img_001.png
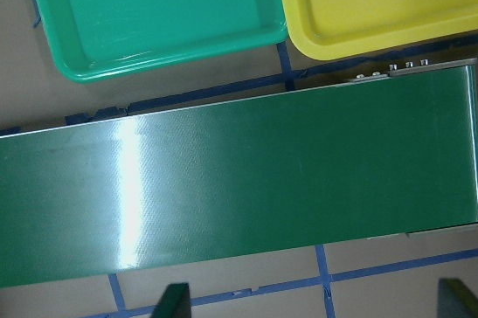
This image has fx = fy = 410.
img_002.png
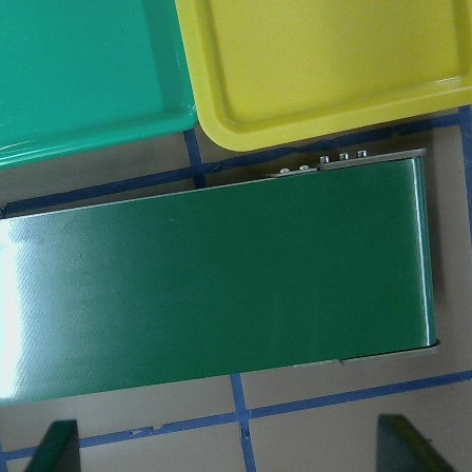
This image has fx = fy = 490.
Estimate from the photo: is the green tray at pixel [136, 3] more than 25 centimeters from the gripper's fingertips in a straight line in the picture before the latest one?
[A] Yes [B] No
A
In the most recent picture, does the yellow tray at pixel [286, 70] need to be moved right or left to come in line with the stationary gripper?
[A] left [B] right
A
